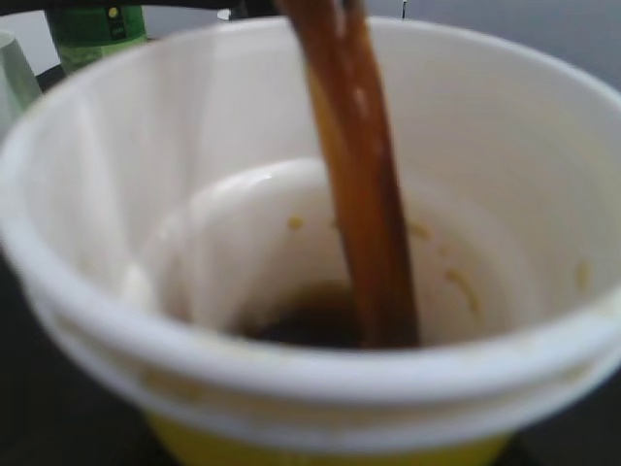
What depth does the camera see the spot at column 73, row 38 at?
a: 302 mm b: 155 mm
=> a
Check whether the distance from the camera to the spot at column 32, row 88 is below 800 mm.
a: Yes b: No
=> a
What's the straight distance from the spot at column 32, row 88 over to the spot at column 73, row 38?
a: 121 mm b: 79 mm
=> b
